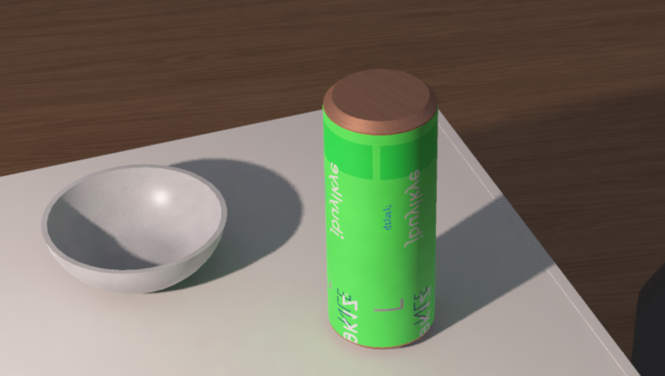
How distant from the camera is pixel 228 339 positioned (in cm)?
89.1

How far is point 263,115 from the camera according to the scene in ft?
5.42

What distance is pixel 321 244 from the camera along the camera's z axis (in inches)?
37.52

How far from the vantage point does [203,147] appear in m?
1.03

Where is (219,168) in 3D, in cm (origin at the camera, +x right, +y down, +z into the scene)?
(-6.3, -1.1, 101.3)

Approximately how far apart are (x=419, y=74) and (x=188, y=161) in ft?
2.34

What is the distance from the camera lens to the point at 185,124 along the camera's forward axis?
164.4cm

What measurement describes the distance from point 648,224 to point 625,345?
6.34 inches

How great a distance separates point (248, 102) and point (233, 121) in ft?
0.11

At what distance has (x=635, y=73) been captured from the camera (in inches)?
66.99

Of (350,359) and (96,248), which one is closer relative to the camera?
(350,359)

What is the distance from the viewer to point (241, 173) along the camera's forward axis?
1.01 metres

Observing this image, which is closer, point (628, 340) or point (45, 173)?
point (45, 173)

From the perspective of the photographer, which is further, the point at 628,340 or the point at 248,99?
the point at 248,99

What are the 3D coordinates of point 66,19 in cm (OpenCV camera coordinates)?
(-26.7, -16.9, 180.4)

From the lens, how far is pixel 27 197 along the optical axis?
994 mm

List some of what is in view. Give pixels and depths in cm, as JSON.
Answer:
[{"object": "can", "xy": [380, 207], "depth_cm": 82.7}]

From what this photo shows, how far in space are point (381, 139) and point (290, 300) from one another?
142 millimetres
